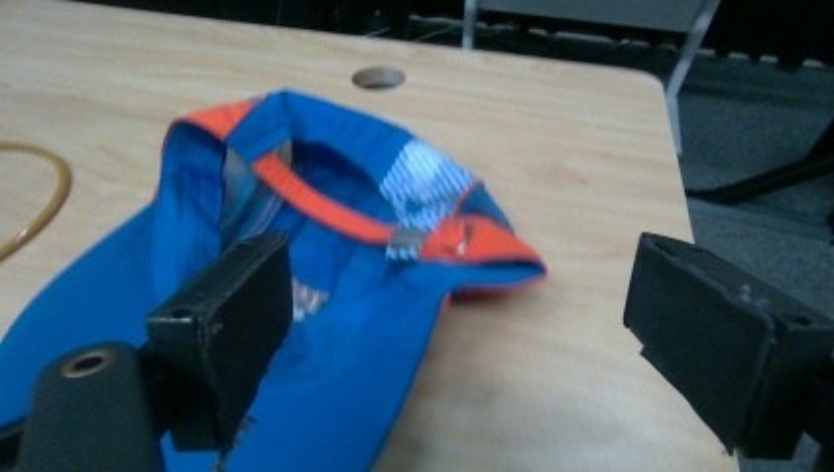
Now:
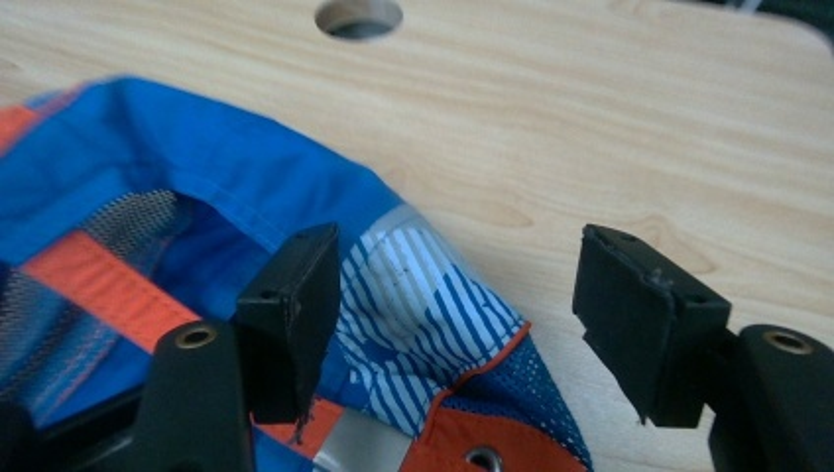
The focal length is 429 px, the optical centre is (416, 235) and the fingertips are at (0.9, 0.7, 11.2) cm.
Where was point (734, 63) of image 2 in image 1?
[605, 93]
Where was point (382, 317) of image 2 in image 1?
[414, 184]
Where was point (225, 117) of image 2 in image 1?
[332, 110]
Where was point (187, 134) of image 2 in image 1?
[316, 113]
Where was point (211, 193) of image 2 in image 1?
[328, 139]
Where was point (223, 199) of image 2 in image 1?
[334, 141]
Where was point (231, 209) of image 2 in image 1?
[337, 145]
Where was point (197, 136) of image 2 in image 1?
[321, 114]
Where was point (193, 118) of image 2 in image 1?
[319, 107]
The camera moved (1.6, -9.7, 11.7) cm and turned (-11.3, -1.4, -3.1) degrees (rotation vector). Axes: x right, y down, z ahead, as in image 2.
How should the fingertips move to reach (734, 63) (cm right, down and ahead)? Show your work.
In image 1: (605, 93)
Lens distortion: small
Corrected for the turn = (605, 93) rotated by (11.3, 1.4, 3.1) degrees = (646, 1)
Parallax in x = 646 - 734 = -88 px
Pixels from centre = 646 - 416 = 230 px
Depth = (focal length * move right - pixels from centre * move ahead) / parallax = (429 * 1.6 - 230 * 11.7) / (-88) = (686.4 - 2691) / (-88) = -2004.6 / (-88) = 22.8 cm
Right of the camera ≈ 17.1 cm
Down from the camera ≈ -9.2 cm
From the fingertips = (right, down, depth) - fingertips = (17.1, -9.2, 22.8) - (0.9, 0.7, 11.2) = (16.2, -9.9, 11.6) cm
Between the fingers? no
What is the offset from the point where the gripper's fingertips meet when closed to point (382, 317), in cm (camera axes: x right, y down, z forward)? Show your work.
In image 1: (414, 184)
Lens distortion: small
Corrected for the turn = (414, 184) rotated by (11.3, 1.4, 3.1) degrees = (430, 95)
Parallax in y = 95 - 317 = -222 px
Pixels from centre = 95 - 235 = -140 px
Depth = (focal length * move down - pixels from centre * move ahead) / parallax = (429 * (-9.7) - (-140) * 11.7) / (-222) = (-4161.3 - (-1638)) / (-222) = -2523.3 / (-222) = 11.4 cm
Right of the camera = (x - centre x) * depth / focal length = (382 - 416) * 11.4 / 429 = -0.9 cm
Down from the camera = (y - centre y) * depth / focal length = (317 - 235) * 11.4 / 429 = 2.2 cm
From the fingertips = (right, down, depth) - fingertips = (-0.9, 2.2, 11.4) - (0.9, 0.7, 11.2) = (-1.8, 1.5, 0.2) cm
Between the fingers? maybe
